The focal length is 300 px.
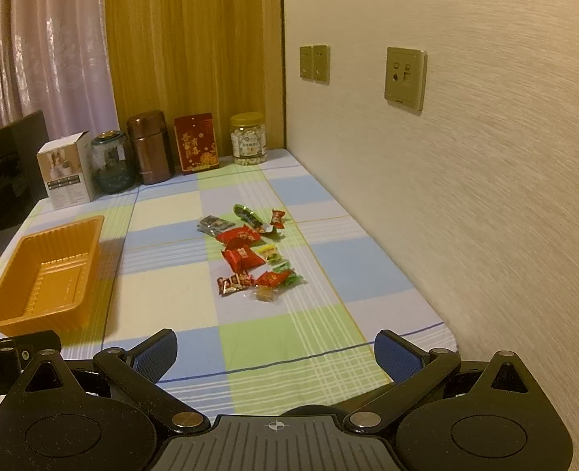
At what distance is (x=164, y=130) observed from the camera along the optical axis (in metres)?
0.747

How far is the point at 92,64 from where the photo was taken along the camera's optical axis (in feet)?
3.938

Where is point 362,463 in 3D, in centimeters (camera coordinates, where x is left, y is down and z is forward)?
(-1.4, 4.1, 4.2)

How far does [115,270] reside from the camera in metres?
0.480

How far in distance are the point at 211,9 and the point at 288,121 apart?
429mm

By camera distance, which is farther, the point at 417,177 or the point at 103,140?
the point at 103,140

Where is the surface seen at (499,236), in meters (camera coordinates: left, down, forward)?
(-0.229, -0.004, 0.273)

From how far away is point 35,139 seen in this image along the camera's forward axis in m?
0.813

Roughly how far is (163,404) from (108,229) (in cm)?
66.4

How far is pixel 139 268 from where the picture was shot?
485 millimetres

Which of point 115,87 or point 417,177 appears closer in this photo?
point 417,177

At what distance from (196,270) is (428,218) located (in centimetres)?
36.6

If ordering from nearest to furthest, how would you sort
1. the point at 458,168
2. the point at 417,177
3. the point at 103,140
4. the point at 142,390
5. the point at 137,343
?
1. the point at 142,390
2. the point at 458,168
3. the point at 137,343
4. the point at 417,177
5. the point at 103,140

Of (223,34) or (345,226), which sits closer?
(345,226)

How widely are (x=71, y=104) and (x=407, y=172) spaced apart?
1756 millimetres

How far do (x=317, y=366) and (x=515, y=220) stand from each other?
10.90 inches

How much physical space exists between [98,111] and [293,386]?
1.738m

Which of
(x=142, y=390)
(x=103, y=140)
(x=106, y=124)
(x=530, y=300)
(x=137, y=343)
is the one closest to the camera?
(x=142, y=390)

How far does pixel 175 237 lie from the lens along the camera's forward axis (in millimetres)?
562

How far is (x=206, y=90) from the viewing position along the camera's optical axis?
793 mm

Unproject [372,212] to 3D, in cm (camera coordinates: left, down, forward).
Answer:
(-15.2, -4.3, 54.0)

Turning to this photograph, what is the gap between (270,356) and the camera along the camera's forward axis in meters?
0.345

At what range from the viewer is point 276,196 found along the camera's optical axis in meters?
0.692
